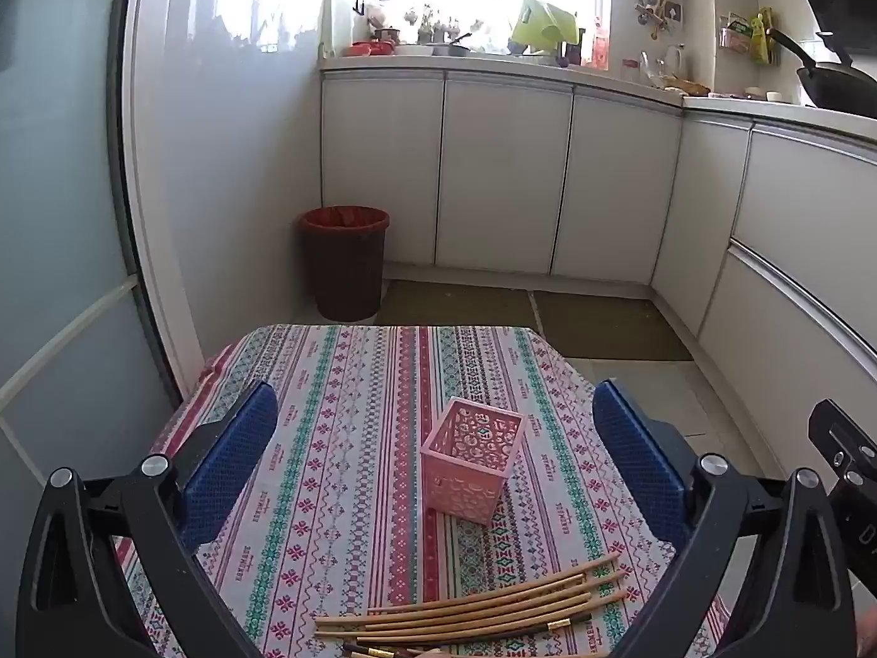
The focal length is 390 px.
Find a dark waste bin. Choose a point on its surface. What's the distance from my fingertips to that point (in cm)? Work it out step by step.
Where the fingertips would meet: pixel (436, 377), depth ~ 13.1 cm
Dark waste bin: pixel (341, 238), depth ~ 100.1 cm
Forward = object depth - fingertip depth = 100.1 - 13.1 = 87.0 cm
Right of the fingertips ~ -25.3 cm
Down from the fingertips ~ -13.5 cm
Straight-line distance = sqrt(forward**2 + right**2 + down**2) = sqrt(87.0**2 + (-25.3)**2 + (-13.5)**2) = 91.6 cm
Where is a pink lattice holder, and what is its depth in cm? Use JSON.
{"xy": [467, 480], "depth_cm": 29.8}
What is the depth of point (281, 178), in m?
0.951
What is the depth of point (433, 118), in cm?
111.7
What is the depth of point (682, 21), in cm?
124.6
